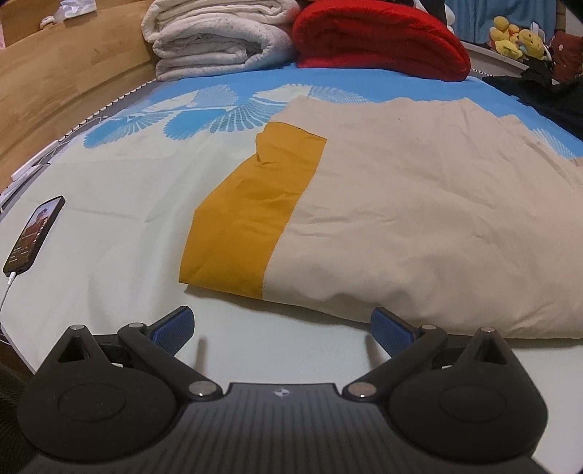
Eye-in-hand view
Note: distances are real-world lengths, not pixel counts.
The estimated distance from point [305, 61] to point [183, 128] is 52.4 cm.
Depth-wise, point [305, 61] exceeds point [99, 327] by 53.3 cm.
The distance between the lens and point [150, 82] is 87.7 cm.
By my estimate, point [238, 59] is 73.9 cm from the camera.
